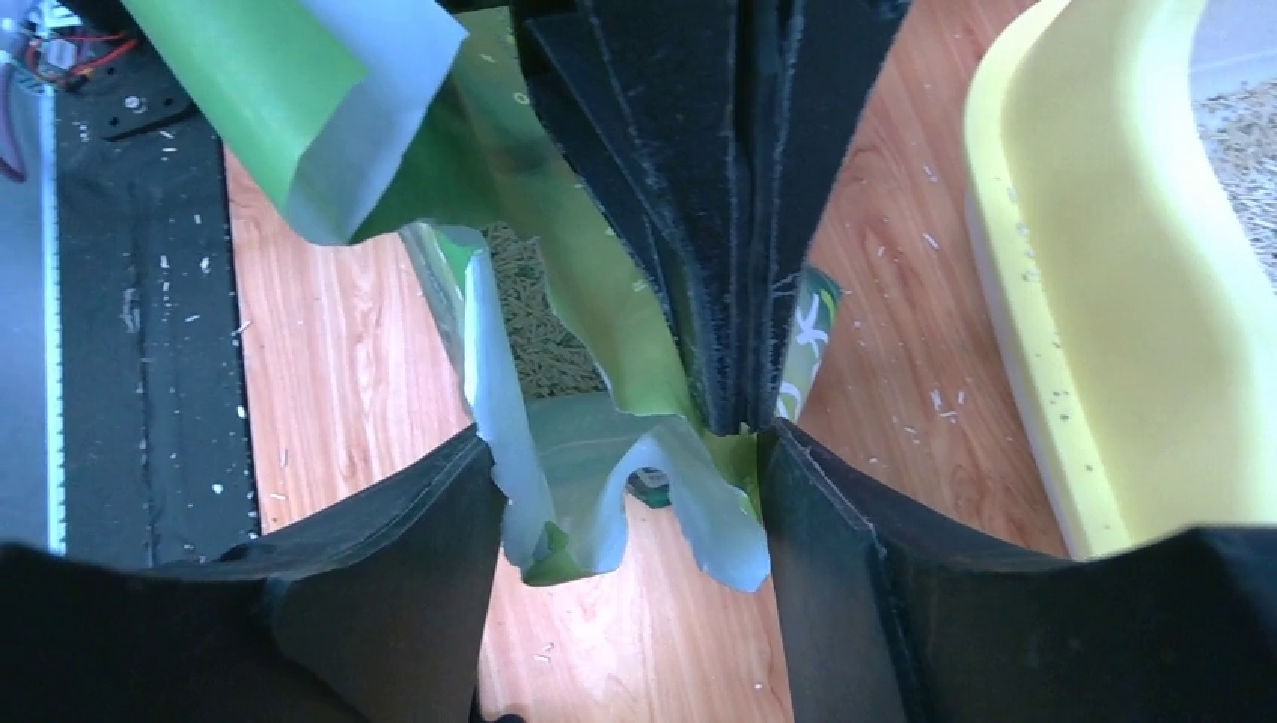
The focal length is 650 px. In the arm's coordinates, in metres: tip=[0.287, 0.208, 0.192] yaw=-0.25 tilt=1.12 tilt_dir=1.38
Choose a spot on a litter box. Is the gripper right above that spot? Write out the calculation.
Litter box: pixel (1128, 289)
Going straight down, the gripper lands at: (606, 436)
Offset right in the image ≈ 0.148 m
Offset up in the image ≈ 0.046 m
Image right, in the arm's axes = (cos(yaw), sin(yaw)) = (cos(-0.25), sin(-0.25)) = (0.969, -0.247)
Image up, in the arm's axes = (-sin(yaw), cos(yaw)) = (0.247, 0.969)
Move = offset right × image right + offset up × image up = 0.148 × (0.969, -0.247) + 0.046 × (0.247, 0.969) = (0.155, 0.008) m
New position = tip + move = (0.287, 0.208) + (0.155, 0.008) = (0.442, 0.216) m
Distance to move = √(0.155² + 0.008²) = 0.155 m
Lined up (within 0.02 m)? 0.155 ≥ 0.02, so no
